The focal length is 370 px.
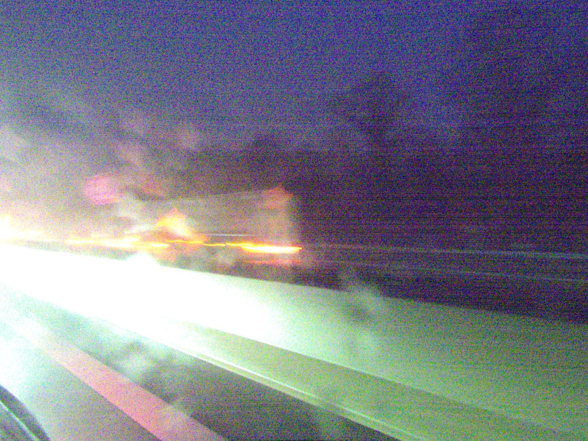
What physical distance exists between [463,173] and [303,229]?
2339cm

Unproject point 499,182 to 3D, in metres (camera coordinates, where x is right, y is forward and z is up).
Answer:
(19.15, 33.72, 3.44)

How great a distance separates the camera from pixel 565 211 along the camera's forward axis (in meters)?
29.6

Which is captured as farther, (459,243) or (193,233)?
(459,243)

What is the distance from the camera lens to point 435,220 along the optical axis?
1455 inches

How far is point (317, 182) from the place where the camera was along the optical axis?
43161mm

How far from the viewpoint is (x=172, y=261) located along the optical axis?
7701mm

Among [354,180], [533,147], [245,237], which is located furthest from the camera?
[354,180]

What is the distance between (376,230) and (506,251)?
50.5 ft

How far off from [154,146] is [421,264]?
11.1 ft

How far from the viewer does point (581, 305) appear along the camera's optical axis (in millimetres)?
2951

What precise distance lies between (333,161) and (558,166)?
81.5 feet

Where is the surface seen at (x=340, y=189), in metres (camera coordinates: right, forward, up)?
(5.26, 41.03, 3.40)

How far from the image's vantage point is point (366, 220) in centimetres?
4288

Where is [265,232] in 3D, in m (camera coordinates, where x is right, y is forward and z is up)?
(-1.63, 21.47, -0.67)

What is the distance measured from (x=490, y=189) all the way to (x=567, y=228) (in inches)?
333

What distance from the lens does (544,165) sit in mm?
28145

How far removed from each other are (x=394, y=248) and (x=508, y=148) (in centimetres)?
2280

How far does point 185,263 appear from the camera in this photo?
25.7ft

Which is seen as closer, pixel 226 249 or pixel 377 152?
pixel 226 249

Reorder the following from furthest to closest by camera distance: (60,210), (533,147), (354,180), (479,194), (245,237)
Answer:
(354,180), (479,194), (533,147), (245,237), (60,210)

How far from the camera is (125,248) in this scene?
9.40 metres

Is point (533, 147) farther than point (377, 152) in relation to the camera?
No
